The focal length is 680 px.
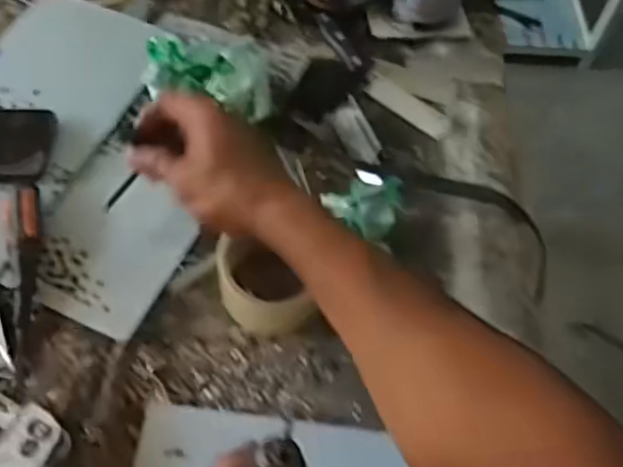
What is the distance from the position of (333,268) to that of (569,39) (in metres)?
1.893

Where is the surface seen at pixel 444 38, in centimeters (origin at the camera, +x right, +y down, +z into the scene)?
(14.7, -22.0, 75.7)

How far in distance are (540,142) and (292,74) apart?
1123 millimetres

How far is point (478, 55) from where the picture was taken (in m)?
0.755

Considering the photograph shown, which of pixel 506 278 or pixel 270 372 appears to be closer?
pixel 270 372

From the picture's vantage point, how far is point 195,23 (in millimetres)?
705

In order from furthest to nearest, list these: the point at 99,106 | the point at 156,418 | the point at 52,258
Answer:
1. the point at 99,106
2. the point at 52,258
3. the point at 156,418

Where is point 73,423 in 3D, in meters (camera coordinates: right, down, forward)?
(-0.171, 0.135, 0.494)

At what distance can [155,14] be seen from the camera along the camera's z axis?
2.447 ft

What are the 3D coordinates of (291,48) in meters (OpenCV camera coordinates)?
(-0.023, -0.204, 0.733)

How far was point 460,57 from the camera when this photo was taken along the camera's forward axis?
755 mm

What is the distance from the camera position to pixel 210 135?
0.436 m

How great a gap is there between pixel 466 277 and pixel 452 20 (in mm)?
320

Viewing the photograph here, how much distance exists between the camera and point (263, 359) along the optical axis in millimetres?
548

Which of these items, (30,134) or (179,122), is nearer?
(179,122)

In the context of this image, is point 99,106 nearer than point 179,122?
No

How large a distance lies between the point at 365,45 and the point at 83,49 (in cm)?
30.6

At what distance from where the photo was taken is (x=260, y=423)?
20.36 inches

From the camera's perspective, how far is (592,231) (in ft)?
5.349

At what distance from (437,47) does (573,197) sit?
1021 mm

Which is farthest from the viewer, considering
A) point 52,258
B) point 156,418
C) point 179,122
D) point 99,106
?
point 99,106

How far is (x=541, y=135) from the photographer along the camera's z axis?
5.439 ft

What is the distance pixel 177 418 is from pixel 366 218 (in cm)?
20.8
